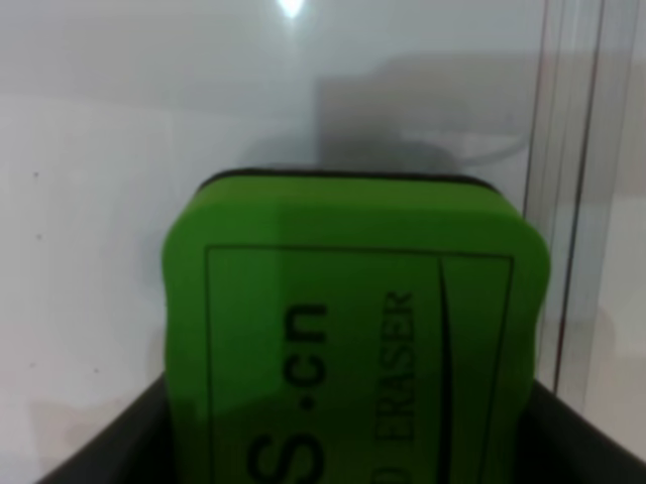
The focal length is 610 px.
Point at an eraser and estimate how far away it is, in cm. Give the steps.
Location: (353, 344)
Edges: (167, 327), (535, 327)
Size in the image = 535 − 167 = 368 px
Real size ≈ 5.5 cm
Distance from the camera = focal length × real size / size in the image = 610 × 5.5 / 368 = 9.1 cm
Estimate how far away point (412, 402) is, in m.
0.10
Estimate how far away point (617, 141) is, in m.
0.14
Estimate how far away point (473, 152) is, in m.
0.14
